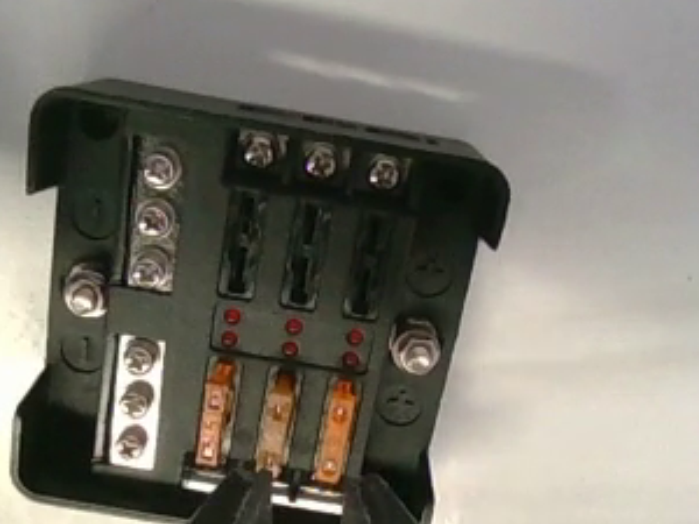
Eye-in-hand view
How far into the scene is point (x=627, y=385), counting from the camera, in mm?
214 millimeters.
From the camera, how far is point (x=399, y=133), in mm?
186 millimeters.
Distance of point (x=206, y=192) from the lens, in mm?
179 millimeters.
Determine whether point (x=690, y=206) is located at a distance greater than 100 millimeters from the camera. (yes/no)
Yes.
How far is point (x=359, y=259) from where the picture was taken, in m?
0.183 meters.
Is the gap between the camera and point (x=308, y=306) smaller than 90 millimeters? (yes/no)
No.
